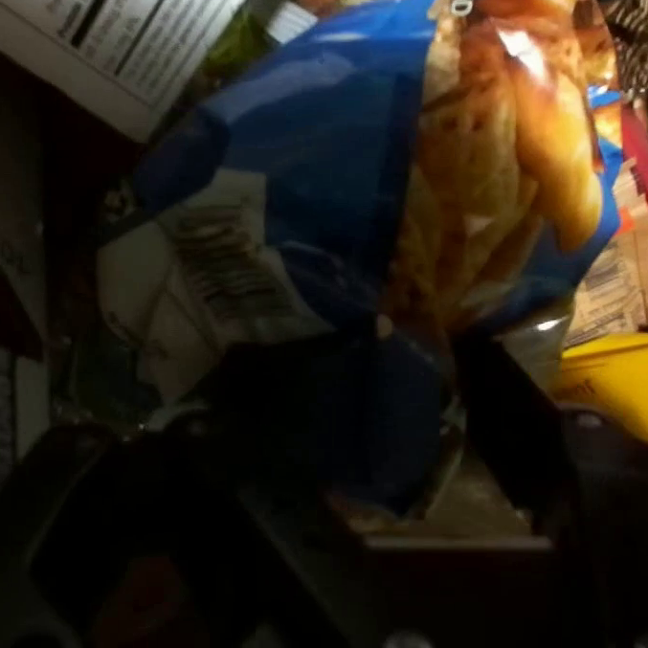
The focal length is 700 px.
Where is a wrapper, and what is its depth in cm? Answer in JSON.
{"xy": [375, 194], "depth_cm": 13.1}
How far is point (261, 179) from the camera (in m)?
0.134
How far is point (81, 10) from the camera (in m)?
0.147
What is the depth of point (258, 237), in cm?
13.5
